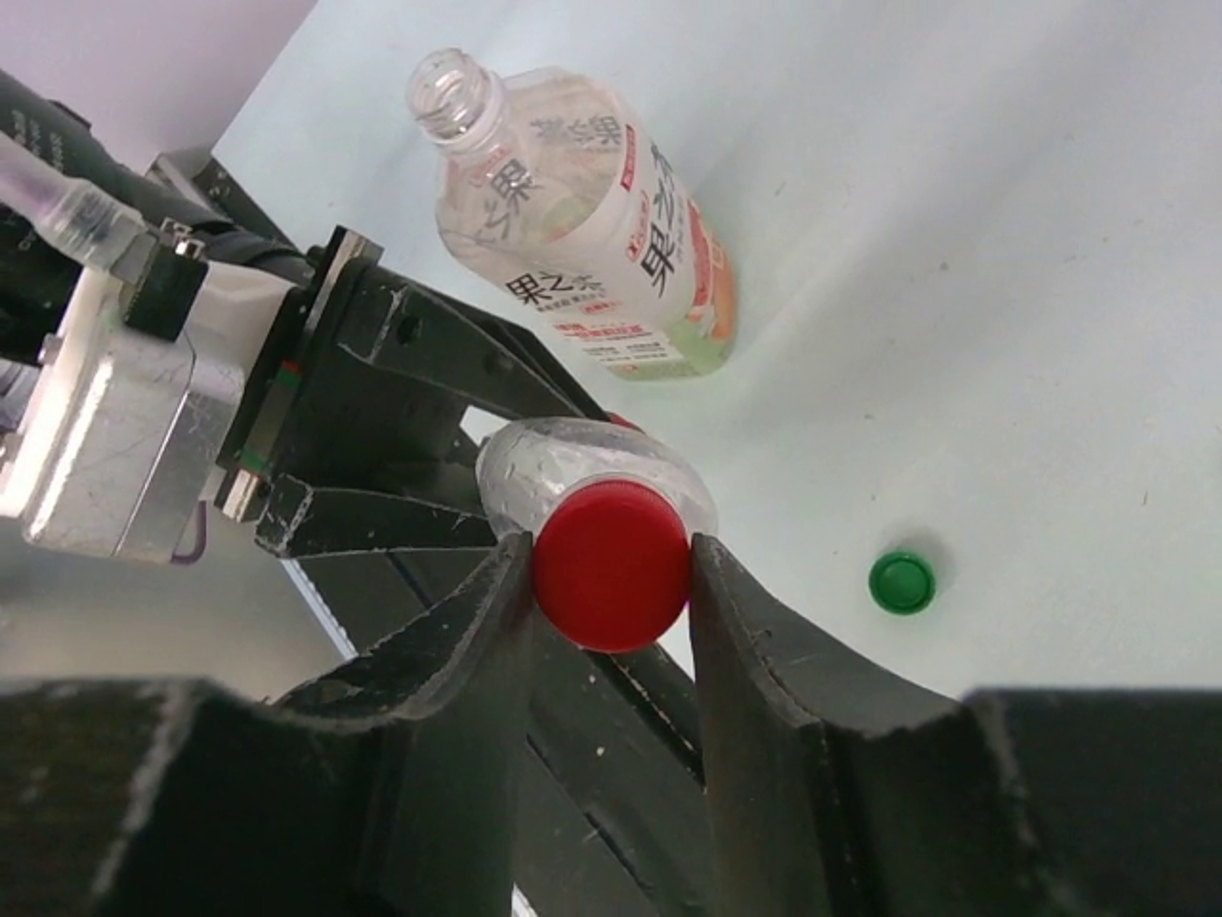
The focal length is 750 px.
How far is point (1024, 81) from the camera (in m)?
0.384
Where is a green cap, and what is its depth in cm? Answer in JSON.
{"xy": [902, 577], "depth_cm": 35.9}
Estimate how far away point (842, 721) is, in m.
0.061
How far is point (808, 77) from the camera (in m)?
0.435
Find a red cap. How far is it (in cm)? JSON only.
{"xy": [613, 554], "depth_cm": 13.9}
